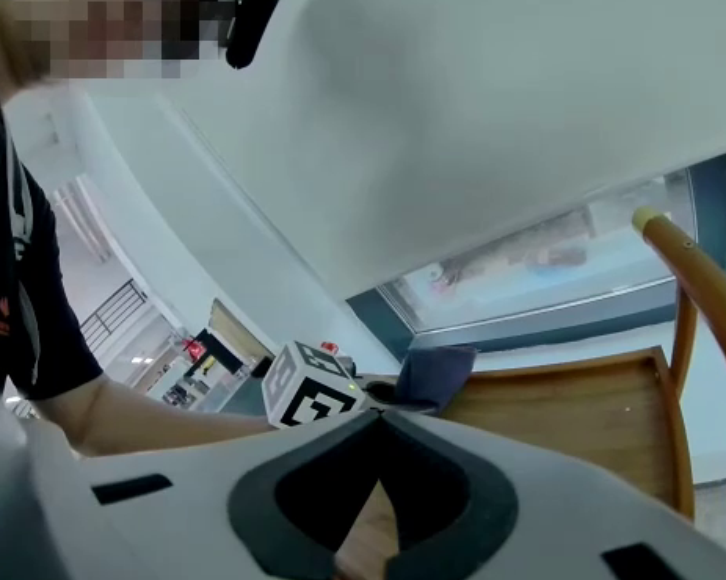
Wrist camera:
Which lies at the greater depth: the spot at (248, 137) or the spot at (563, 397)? The spot at (248, 137)
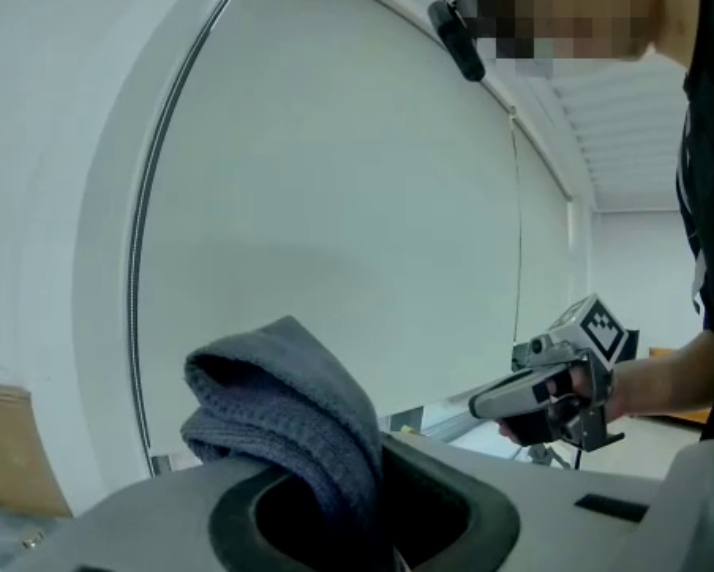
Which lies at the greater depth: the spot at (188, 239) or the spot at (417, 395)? The spot at (417, 395)
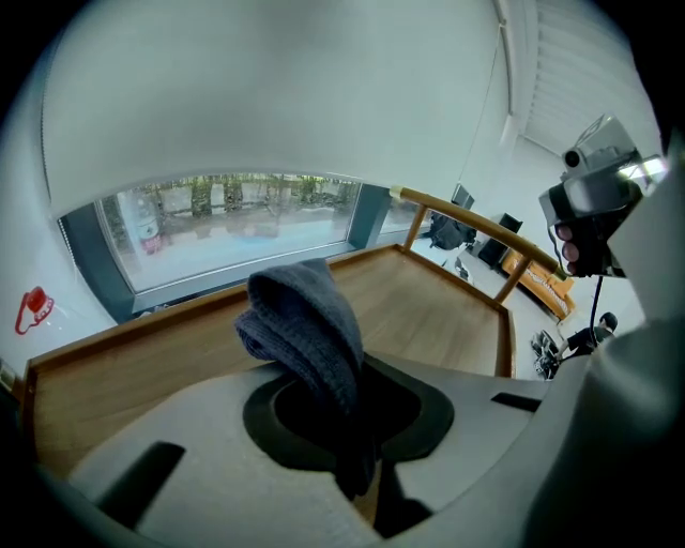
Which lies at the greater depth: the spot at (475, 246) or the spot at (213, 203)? The spot at (475, 246)
